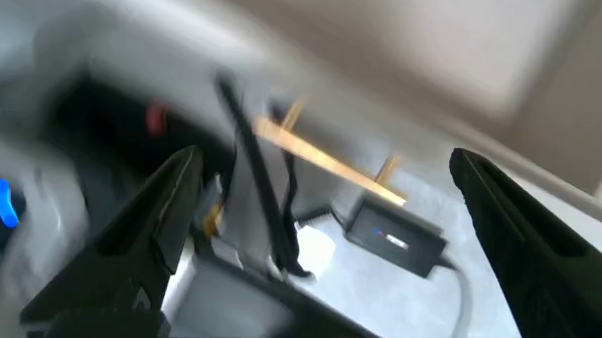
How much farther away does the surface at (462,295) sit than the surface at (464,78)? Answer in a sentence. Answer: Along the optical axis, the surface at (462,295) lies beyond the surface at (464,78) by 17.6 inches.
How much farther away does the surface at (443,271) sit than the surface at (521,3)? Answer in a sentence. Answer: Along the optical axis, the surface at (443,271) lies beyond the surface at (521,3) by 17.7 inches.
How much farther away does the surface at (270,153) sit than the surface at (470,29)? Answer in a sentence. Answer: Along the optical axis, the surface at (270,153) lies beyond the surface at (470,29) by 6.5 inches.
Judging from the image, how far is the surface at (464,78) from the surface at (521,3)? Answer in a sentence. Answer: The actual distance between the surface at (464,78) and the surface at (521,3) is close to 3.8 inches.
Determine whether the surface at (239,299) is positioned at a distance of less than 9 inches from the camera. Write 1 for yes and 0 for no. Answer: 0
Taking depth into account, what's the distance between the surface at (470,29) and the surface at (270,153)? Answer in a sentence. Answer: A straight line from the surface at (470,29) to the surface at (270,153) would be 12.3 inches long.
